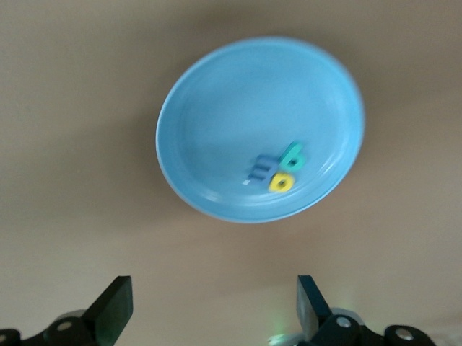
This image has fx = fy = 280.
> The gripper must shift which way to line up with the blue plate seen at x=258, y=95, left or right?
right
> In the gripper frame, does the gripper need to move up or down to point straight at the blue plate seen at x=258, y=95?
up
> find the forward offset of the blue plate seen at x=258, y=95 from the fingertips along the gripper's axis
108mm
